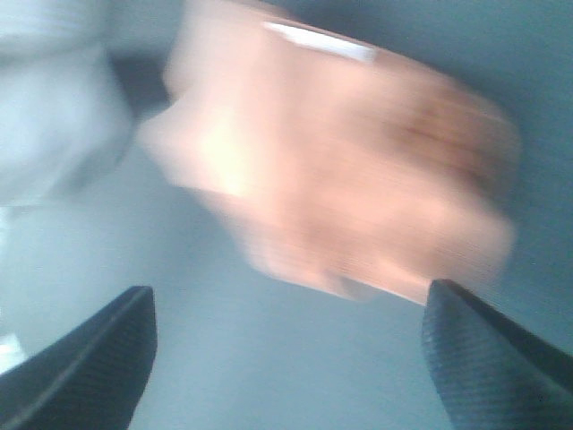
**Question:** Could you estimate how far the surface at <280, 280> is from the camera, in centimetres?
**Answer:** 32.5 centimetres

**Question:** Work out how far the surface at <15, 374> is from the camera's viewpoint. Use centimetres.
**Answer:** 7.7 centimetres

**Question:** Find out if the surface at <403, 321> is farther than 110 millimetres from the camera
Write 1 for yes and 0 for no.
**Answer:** 1

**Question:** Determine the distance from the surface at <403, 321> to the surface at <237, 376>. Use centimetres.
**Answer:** 15.8 centimetres

